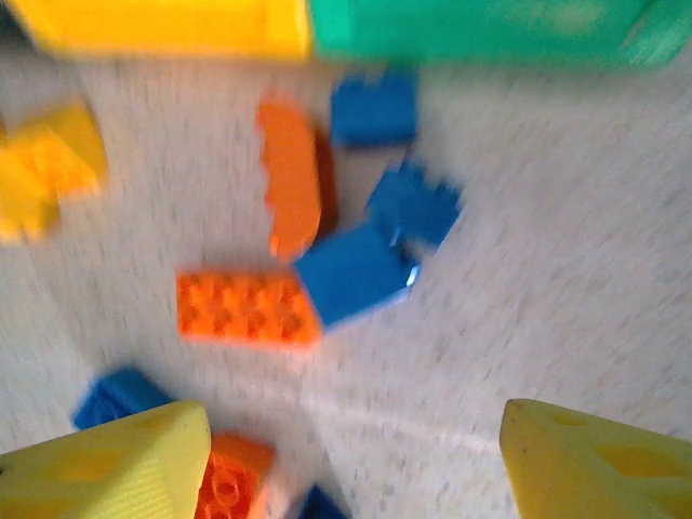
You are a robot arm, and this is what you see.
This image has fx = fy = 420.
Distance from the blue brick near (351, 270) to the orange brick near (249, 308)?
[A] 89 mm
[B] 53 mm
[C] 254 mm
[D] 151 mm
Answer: [B] 53 mm
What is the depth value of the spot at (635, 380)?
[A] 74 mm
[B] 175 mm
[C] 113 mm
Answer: [B] 175 mm
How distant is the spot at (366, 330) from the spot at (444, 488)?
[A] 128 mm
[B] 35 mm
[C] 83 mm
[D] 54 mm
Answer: [C] 83 mm
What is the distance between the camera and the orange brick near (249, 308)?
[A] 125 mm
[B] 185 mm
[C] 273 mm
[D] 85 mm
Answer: [B] 185 mm
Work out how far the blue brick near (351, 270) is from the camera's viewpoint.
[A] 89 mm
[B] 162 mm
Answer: [B] 162 mm
